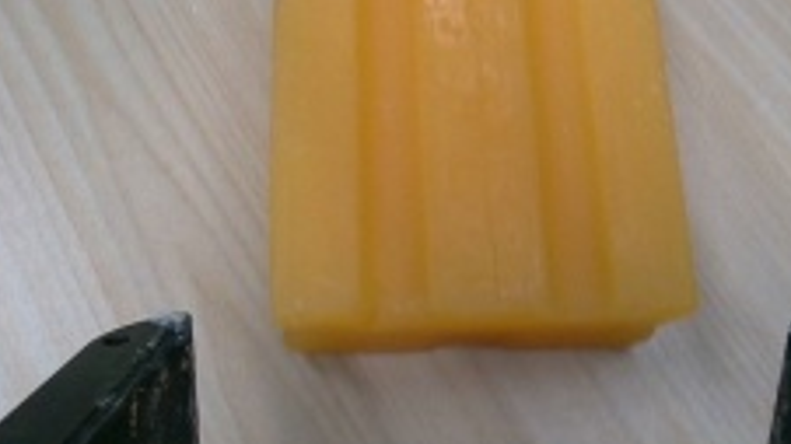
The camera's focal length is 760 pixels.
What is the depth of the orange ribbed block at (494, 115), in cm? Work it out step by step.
True span ≈ 7.0 cm
Edges: (274, 115), (670, 115)
Span in pixels = 670 − 274 = 396 px
Distance = focal length × true span / span in pixels = 760 × 7.0 / 396 = 13.4 cm
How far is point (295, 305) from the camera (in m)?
0.124
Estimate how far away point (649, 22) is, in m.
0.140
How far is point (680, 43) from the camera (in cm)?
17.5
